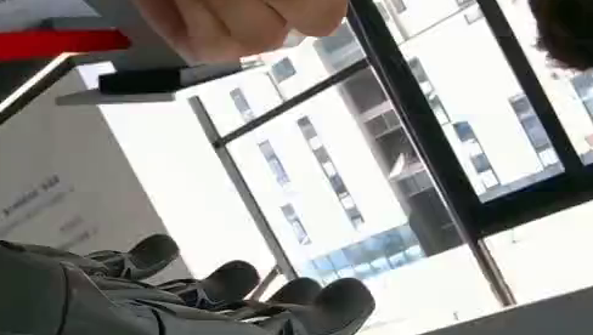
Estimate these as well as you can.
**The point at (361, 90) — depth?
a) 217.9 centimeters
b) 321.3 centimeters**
b)

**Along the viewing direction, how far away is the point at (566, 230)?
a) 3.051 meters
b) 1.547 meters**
a)

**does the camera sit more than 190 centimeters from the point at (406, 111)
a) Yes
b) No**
a)

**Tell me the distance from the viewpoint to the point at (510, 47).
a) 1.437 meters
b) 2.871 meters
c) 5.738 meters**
b)

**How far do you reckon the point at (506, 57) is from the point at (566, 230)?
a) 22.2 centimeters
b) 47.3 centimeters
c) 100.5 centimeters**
c)

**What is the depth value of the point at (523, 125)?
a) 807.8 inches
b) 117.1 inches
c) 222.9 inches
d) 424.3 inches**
b)

